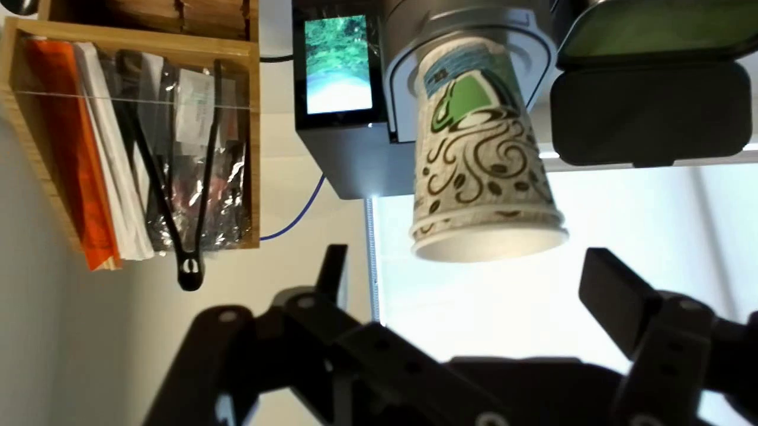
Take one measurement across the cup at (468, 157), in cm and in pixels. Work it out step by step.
Physical span ≈ 14.0 cm
Edges: (440, 45), (494, 259)
Span in the image = √((494 − 440)² + (259 − 45)²) = 221 px
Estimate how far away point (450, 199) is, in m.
0.23
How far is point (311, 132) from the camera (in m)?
0.38
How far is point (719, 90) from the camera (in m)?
0.51
